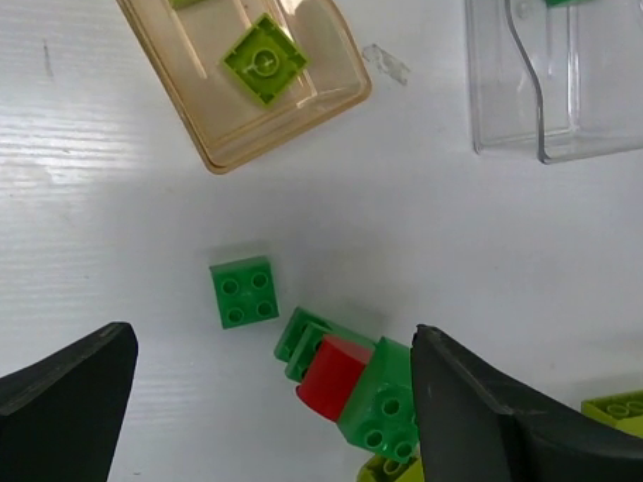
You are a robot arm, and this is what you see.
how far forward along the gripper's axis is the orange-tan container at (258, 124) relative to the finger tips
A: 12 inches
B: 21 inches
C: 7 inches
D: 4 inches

C

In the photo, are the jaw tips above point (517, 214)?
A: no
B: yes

A

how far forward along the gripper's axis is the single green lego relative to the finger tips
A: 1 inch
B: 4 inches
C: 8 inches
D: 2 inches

B

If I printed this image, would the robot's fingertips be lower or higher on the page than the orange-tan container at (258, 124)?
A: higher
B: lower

B

